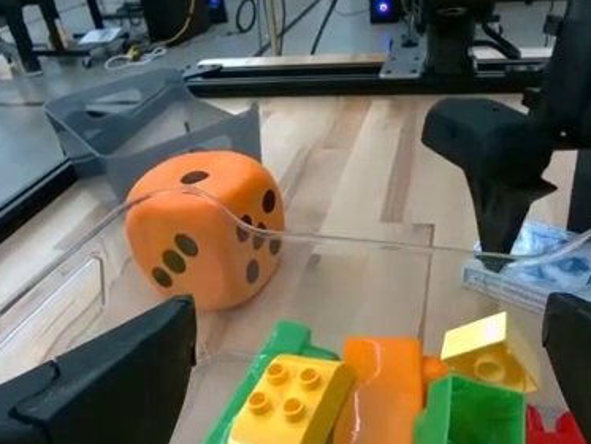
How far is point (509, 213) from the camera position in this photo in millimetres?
284

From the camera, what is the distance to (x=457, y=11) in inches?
22.41

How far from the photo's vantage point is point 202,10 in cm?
432.8

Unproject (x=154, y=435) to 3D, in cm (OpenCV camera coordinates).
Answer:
(-2.4, 3.6, 8.9)

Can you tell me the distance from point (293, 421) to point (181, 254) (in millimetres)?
146

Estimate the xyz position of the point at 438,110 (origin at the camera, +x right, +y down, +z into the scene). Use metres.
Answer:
(0.076, -0.059, 0.267)

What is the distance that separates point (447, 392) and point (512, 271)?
0.15 m

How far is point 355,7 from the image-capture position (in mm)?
3841

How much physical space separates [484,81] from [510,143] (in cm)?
38.5

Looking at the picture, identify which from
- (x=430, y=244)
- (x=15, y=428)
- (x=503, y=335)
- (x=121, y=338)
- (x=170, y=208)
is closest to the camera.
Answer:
(x=15, y=428)

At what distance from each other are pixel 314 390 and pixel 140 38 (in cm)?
437.4

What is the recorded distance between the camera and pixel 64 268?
40.8 centimetres

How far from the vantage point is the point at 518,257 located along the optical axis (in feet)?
1.03

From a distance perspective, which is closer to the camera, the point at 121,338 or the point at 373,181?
the point at 121,338

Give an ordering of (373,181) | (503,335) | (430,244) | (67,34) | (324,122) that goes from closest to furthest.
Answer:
(503,335) < (430,244) < (373,181) < (324,122) < (67,34)

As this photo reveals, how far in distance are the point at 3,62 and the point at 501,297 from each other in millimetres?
4947

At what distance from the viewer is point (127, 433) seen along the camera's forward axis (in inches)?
3.13

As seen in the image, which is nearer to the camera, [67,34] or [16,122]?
[16,122]

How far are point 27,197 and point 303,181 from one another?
256 mm

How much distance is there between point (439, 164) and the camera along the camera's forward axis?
0.47 meters

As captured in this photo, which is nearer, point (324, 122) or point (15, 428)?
point (15, 428)

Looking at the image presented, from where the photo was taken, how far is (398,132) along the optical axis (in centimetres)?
53.5

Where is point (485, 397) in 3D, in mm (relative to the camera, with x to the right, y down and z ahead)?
(73, 67, 190)
